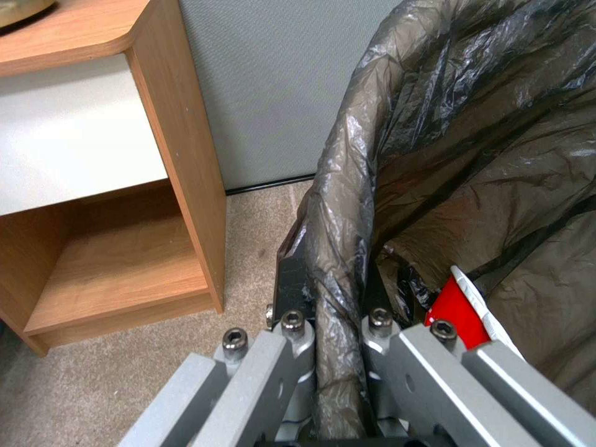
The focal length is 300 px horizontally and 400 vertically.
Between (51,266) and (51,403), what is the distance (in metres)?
0.222

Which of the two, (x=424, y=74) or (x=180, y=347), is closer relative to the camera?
(x=424, y=74)

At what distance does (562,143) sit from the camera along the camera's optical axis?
0.621ft

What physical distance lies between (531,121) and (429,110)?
88 millimetres

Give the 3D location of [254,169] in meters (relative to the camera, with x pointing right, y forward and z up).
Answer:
(-0.117, 0.838, 0.121)

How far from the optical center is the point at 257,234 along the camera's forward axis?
2.516 feet

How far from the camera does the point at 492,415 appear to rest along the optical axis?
64 millimetres

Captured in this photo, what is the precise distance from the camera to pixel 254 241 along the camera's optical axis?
0.754 m

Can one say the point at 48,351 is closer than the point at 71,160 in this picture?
No

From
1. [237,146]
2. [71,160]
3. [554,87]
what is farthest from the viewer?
[237,146]

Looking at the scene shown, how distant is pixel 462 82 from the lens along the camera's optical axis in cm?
14.7

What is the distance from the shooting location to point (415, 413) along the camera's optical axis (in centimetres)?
8.3

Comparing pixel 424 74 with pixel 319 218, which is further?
pixel 424 74

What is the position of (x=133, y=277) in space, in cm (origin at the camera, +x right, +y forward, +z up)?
(-34.4, 63.6, -7.9)

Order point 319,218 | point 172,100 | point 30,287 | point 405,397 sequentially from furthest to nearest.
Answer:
point 30,287
point 172,100
point 319,218
point 405,397

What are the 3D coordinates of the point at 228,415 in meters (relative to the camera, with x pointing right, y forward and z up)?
(-0.016, 0.069, -0.032)

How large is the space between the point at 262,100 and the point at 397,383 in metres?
0.707

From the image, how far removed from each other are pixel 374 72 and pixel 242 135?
69.4 centimetres

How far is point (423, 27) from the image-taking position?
12.3 cm

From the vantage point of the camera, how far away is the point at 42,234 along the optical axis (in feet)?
2.124

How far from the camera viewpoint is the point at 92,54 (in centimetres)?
34.3

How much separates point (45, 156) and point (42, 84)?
0.273 feet

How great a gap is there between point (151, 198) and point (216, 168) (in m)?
0.180
